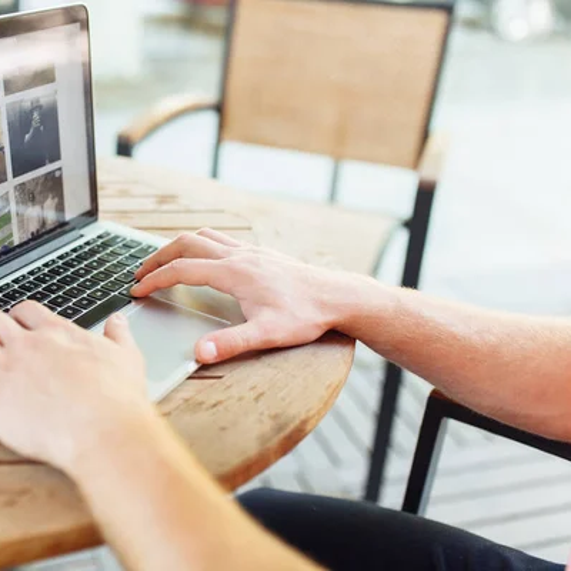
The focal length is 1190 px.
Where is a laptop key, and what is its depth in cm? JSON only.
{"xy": [102, 311], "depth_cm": 97.6}
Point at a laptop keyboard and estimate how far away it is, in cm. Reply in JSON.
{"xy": [44, 284], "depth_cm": 101.1}
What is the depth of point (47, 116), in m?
1.04
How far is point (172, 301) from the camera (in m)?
1.00
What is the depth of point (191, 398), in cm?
89.0
